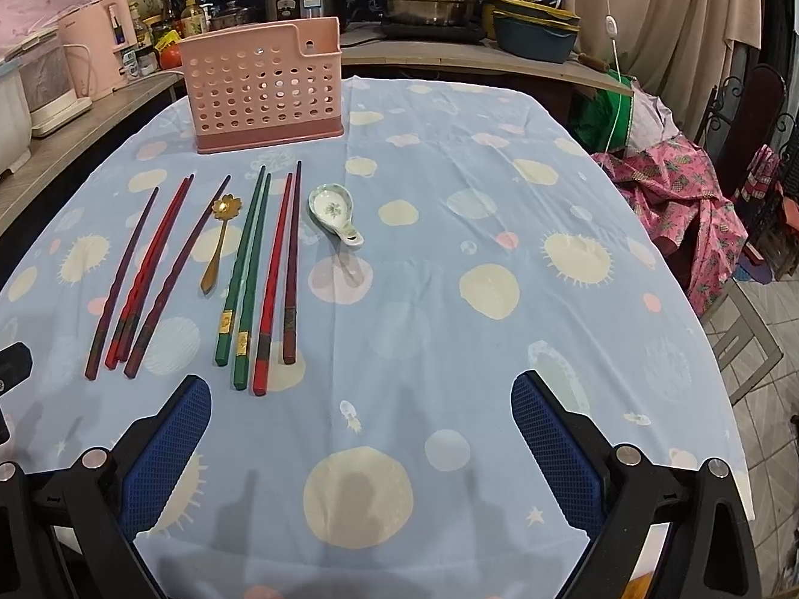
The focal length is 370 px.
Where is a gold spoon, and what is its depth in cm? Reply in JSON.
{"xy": [219, 244], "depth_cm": 29.6}
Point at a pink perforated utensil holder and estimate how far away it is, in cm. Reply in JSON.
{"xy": [264, 90], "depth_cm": 37.4}
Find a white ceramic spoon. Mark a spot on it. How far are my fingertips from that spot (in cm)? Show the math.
Where the fingertips would meet: at (365, 377), depth ≈ 12.9 cm
White ceramic spoon: at (339, 214), depth ≈ 31.4 cm
Forward = object depth - fingertip depth = 31.4 - 12.9 = 18.5 cm
Right of the fingertips ≈ -2.0 cm
Down from the fingertips ≈ -8.8 cm
Total distance = √(forward² + right² + down²) = √(18.5² + (-2.0)² + (-8.8)²) = 20.6 cm
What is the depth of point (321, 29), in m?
0.386
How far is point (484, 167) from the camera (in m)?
0.372
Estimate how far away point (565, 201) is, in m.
0.328
